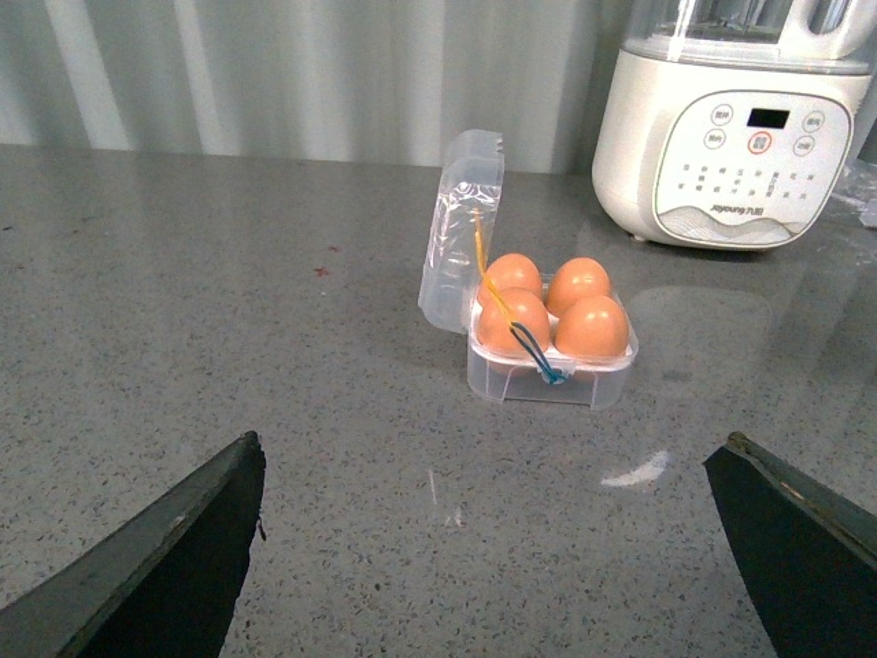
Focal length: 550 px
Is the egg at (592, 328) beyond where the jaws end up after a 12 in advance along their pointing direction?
No.
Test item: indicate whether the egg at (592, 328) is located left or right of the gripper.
Right.
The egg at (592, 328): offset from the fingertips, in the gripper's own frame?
3.1 in to the right, 3.2 in down and 7.6 in forward.
